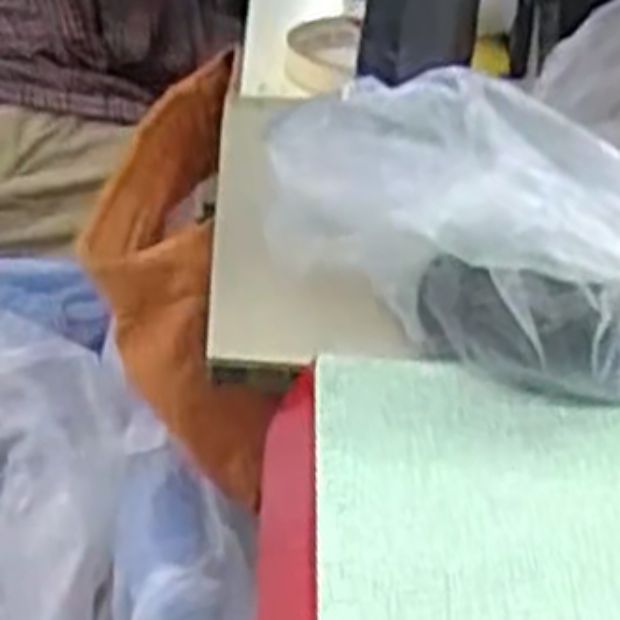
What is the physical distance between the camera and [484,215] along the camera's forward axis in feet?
1.47

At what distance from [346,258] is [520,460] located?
98 millimetres

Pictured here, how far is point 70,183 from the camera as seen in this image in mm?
1009

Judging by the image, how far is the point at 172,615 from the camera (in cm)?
61.5

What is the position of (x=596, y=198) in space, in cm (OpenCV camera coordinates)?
(9.4, -3.6, 46.8)

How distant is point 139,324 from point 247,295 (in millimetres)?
155

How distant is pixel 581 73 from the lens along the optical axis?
59.2 centimetres

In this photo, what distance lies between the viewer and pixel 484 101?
455mm

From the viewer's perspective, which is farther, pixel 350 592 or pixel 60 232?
pixel 60 232

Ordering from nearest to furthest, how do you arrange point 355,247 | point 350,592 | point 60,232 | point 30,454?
point 350,592
point 355,247
point 30,454
point 60,232

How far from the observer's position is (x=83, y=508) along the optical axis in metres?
0.71

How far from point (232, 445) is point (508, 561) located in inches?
10.89

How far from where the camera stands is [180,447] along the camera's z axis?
2.303 feet

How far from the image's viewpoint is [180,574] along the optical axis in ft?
2.10

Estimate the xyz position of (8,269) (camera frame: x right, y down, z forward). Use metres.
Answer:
(-0.192, -0.026, 0.872)

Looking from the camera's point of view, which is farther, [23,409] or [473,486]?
[23,409]

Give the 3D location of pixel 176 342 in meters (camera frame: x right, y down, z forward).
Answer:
(-0.065, 0.016, 0.667)

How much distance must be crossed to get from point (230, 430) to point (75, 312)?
22.7 centimetres

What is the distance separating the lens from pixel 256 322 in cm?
52.1

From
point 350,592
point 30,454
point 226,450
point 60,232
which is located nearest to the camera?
point 350,592

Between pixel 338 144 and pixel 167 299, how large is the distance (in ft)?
0.66

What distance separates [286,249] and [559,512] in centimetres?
14.3

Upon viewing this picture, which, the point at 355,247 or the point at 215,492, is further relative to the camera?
the point at 215,492
